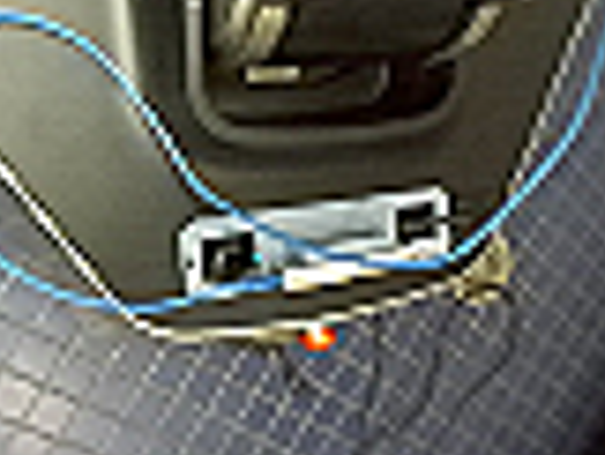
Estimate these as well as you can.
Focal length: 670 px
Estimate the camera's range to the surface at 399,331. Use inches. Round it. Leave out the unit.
38

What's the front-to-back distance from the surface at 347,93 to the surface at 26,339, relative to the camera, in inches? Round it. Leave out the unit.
7

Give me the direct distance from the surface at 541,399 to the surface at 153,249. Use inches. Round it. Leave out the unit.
37

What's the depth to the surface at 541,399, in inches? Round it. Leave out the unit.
45

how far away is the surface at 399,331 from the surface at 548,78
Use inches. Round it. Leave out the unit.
19

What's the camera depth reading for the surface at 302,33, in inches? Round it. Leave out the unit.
15

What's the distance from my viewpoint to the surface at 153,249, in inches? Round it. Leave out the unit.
16

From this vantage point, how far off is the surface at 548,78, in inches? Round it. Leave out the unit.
22

